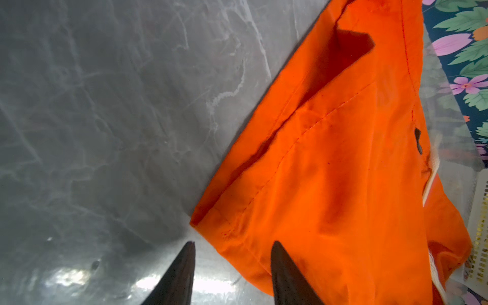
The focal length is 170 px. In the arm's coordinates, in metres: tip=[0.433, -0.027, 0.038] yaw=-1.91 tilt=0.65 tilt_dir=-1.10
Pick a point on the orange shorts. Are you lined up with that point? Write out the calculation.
Orange shorts: at (319, 181)
Going straight down, the gripper lands at: (221, 240)
Offset right in the image ≈ 0.084 m
Offset up in the image ≈ 0.029 m
Image right, in the arm's axes = (cos(yaw), sin(yaw)) = (cos(-1.91), sin(-1.91)) = (-0.333, -0.943)
Image up, in the arm's axes = (-sin(yaw), cos(yaw)) = (0.943, -0.333)
Move = offset right × image right + offset up × image up = 0.084 × (-0.333, -0.943) + 0.029 × (0.943, -0.333) = (-0.001, -0.089) m
Goal = tip + move = (0.433, -0.027) + (-0.001, -0.089) = (0.432, -0.116) m
Distance to move = √((-0.001)² + (-0.089)²) = 0.089 m
Lined up (within 0.02 m)? 0.089 ≥ 0.02, so no
